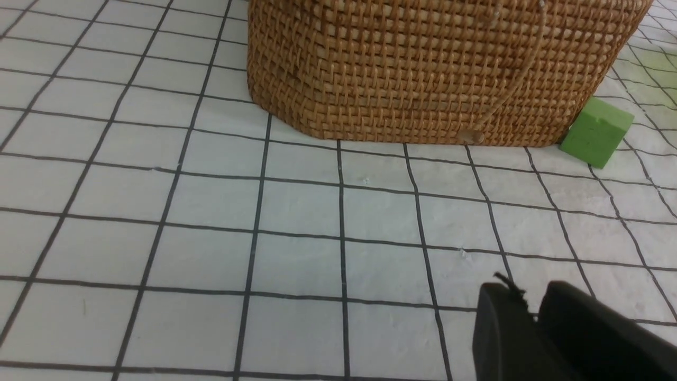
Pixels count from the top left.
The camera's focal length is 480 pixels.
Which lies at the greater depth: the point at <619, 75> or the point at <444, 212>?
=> the point at <619, 75>
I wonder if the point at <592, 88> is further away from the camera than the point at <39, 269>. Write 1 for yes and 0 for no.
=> 1
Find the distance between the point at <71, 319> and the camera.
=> 207 mm
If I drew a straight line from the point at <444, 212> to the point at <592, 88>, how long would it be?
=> 149 mm
